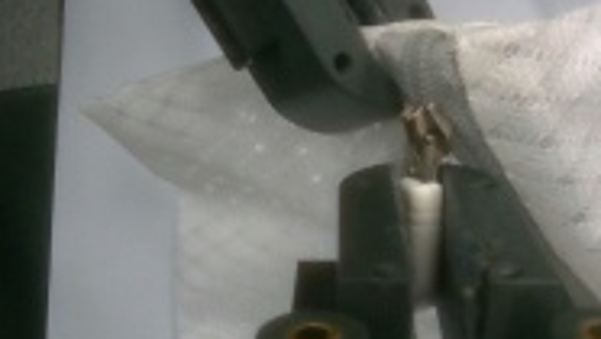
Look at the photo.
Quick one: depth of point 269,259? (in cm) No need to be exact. I'd estimate 19 cm.
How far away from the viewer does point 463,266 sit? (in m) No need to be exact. Looks like 0.08 m.
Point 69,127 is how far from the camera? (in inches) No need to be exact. The camera is 9 in from point 69,127.
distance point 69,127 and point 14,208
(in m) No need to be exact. 0.05 m or so.
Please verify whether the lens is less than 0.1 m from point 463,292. yes
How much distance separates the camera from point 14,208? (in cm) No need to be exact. 25 cm or so.
